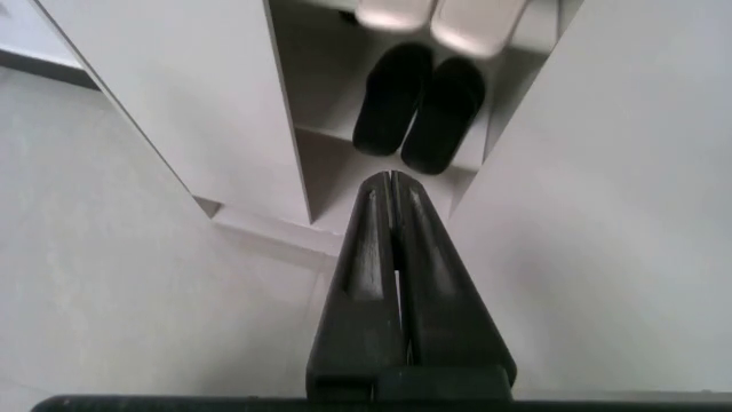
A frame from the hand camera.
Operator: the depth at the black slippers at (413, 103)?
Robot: 58.6cm
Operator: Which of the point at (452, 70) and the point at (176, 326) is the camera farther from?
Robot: The point at (176, 326)
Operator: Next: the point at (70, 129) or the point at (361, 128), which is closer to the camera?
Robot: The point at (361, 128)
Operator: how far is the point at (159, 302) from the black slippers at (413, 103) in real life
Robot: 73.2cm
